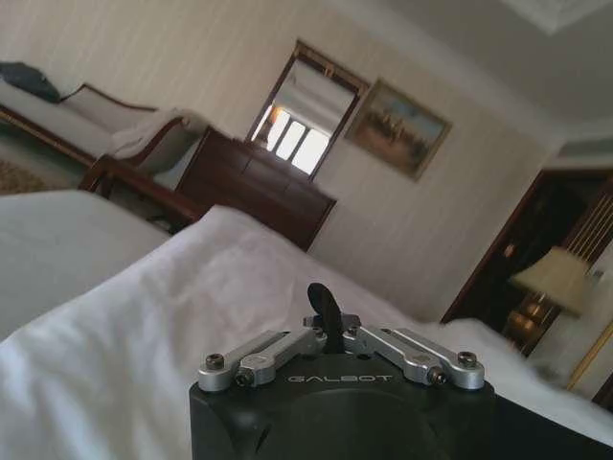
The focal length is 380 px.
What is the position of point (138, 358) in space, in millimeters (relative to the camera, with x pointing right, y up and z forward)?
(-199, -145, 441)

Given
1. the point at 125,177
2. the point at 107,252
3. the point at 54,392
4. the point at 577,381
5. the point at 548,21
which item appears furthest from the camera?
the point at 548,21

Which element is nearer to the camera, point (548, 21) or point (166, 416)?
point (166, 416)

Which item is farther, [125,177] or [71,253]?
[125,177]

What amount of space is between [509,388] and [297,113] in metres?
2.761

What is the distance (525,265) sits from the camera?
3.441 meters

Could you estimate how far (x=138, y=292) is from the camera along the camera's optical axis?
0.563 m

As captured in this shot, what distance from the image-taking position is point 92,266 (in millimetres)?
910

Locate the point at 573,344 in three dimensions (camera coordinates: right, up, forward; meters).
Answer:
(1.591, -0.654, 2.252)

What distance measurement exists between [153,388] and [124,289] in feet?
0.645

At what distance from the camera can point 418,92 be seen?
3363 mm

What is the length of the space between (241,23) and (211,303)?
3205 mm

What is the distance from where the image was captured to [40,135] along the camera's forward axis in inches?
101.53

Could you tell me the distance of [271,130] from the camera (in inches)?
131.37

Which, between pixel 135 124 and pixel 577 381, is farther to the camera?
pixel 135 124

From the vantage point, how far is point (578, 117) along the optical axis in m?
3.168

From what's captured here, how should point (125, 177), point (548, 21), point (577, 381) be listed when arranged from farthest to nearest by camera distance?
point (548, 21) > point (577, 381) > point (125, 177)

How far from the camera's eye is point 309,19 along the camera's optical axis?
3227 mm

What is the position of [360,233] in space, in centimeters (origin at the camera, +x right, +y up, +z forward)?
(48.8, 2.1, 354.0)

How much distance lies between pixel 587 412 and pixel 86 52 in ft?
12.997

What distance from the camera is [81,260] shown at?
91.0 cm

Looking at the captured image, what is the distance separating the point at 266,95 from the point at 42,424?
3.315m

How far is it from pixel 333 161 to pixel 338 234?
67.0cm
